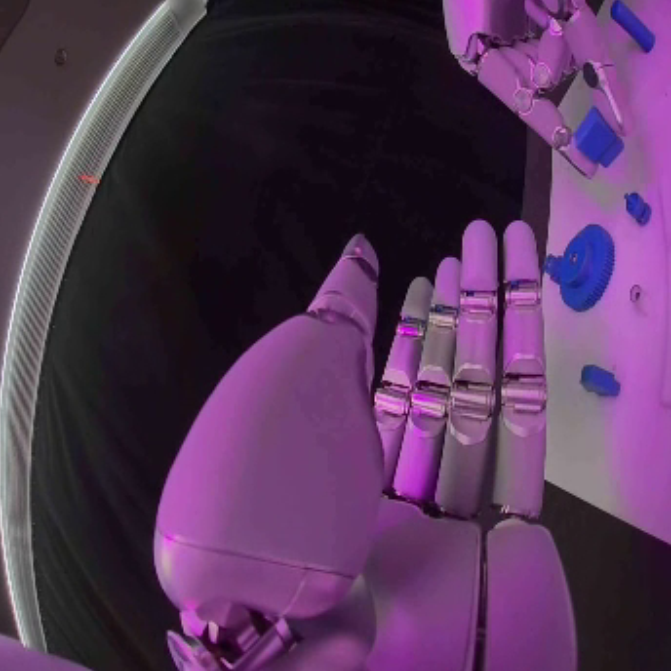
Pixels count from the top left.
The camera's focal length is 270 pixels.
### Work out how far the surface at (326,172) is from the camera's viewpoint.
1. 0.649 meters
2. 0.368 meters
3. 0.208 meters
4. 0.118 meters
1

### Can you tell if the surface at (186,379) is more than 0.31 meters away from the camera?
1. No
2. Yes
2

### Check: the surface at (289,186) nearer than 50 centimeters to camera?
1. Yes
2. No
2

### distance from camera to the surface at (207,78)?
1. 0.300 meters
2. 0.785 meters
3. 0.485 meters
2

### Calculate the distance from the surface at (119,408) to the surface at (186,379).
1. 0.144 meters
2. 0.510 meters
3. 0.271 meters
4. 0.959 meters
3

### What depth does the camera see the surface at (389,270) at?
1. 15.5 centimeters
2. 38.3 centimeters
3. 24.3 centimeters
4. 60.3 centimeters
4

